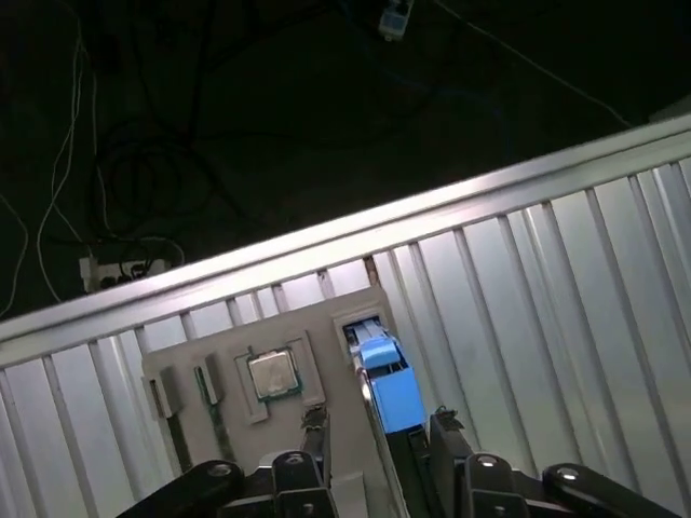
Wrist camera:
- More than 0.023 metres wide: is that true of the square silver chip at [272, 369]? Reply YES or NO.
- YES
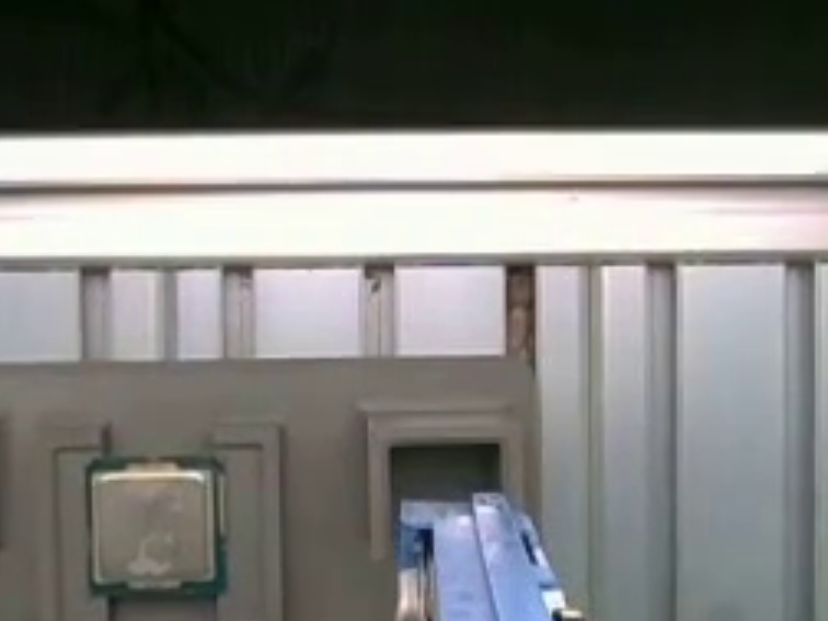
- More than 0.06 metres wide: is that true of the processor chip at [156, 524]? Reply YES or NO.
- NO
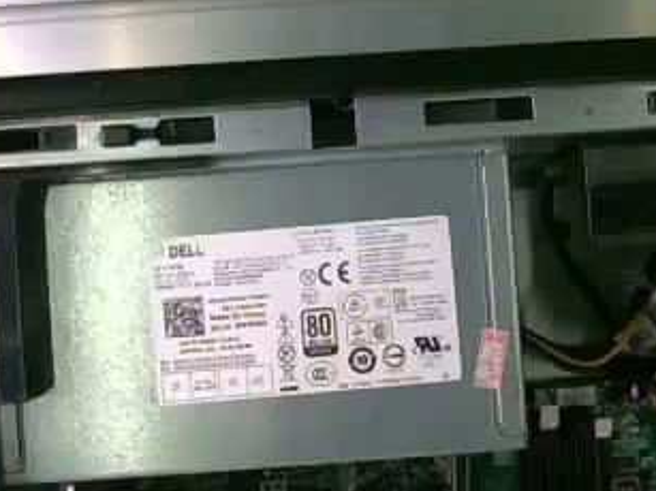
- More than 0.021 metres wide: is that true of the white label at [317, 308]? Reply YES or NO.
- YES
